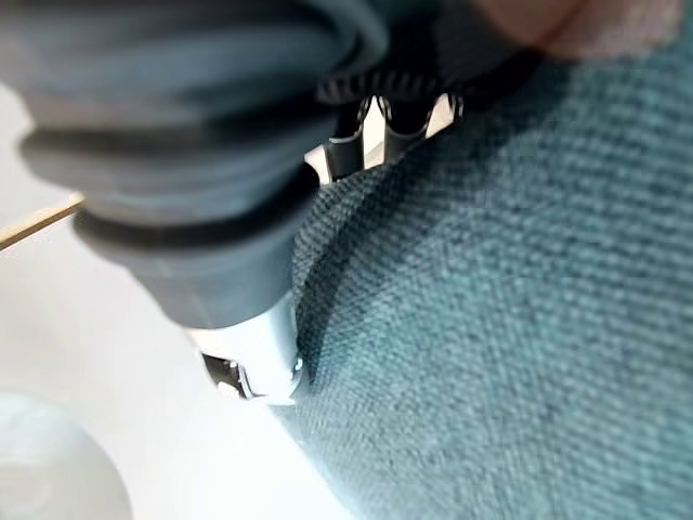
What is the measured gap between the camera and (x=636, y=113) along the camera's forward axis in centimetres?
5.0

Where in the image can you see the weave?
(520, 304)

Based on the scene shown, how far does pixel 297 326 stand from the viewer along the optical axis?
10.2 centimetres

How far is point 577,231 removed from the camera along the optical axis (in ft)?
0.188

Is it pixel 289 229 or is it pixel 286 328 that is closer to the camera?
pixel 289 229

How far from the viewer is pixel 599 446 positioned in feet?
0.189

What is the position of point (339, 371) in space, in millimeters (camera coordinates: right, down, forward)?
(3, 27, 99)

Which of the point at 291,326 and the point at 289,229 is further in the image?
the point at 291,326

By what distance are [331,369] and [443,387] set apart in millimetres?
36

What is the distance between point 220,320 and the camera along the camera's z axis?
0.072m

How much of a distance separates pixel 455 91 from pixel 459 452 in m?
0.074

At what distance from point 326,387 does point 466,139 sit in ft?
0.256

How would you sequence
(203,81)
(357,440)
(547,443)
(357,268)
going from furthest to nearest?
1. (357,440)
2. (357,268)
3. (547,443)
4. (203,81)

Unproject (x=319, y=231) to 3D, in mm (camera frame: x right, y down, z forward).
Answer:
(-3, -13, 95)

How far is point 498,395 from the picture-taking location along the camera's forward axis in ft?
0.222

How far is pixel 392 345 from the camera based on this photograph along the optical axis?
8.2 cm

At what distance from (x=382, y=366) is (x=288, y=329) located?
2.5 centimetres

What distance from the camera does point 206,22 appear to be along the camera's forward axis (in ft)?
0.127
